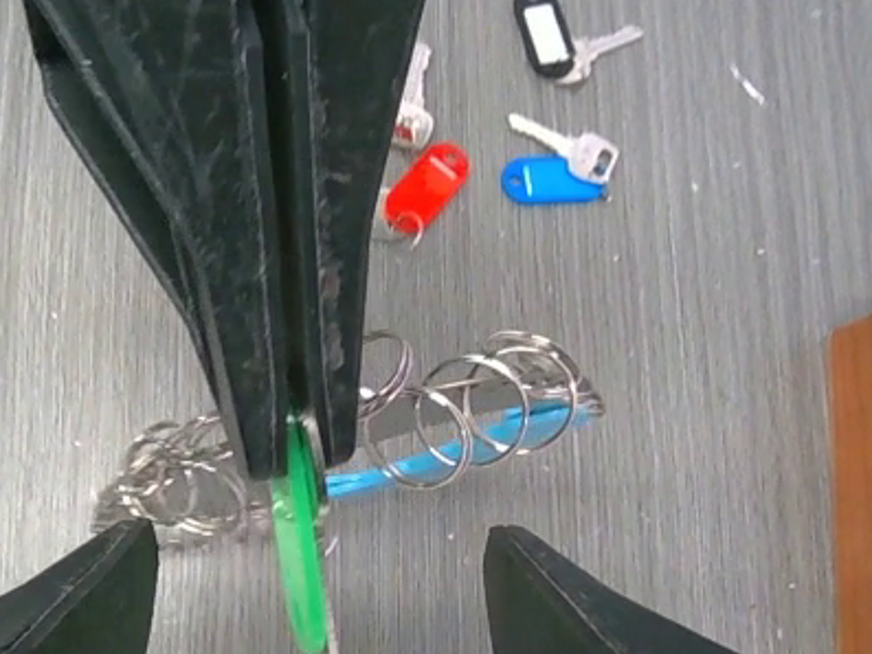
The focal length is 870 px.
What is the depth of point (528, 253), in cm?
38.5
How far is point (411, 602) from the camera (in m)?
0.357
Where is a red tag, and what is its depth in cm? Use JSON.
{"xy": [427, 187], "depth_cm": 38.1}
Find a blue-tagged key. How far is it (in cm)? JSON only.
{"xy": [534, 178], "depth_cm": 38.7}
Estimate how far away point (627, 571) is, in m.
0.368
